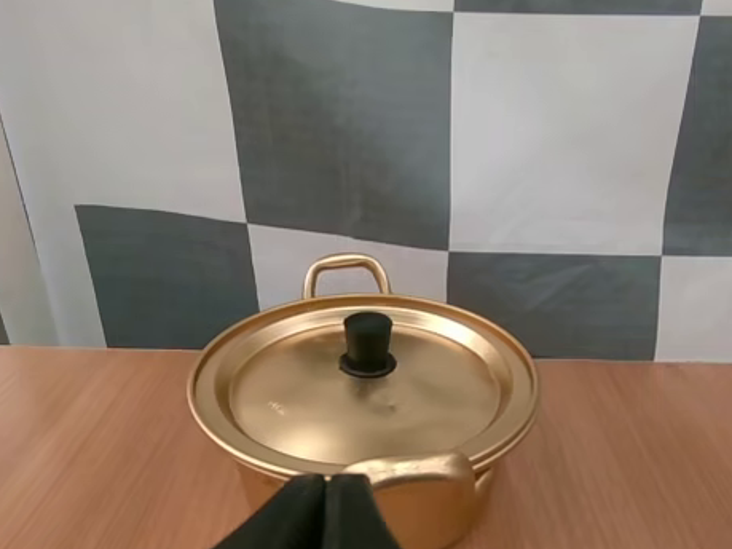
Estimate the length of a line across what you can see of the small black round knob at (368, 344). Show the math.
True span ≈ 3.3 cm
Edge pixels: (368, 312), (368, 377)
Span in pixels = 377 - 312 = 65 px
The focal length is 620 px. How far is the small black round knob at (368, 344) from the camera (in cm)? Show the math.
Depth = focal length × true span / span in pixels = 620 × 3.3 / 65 = 31.5 cm
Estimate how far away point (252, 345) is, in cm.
33.2
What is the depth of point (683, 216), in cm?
44.5
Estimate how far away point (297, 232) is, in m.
0.470
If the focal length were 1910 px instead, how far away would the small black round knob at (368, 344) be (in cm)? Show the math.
Depth = focal length × true span / span in pixels = 1910 × 3.3 / 65 = 97.0 cm
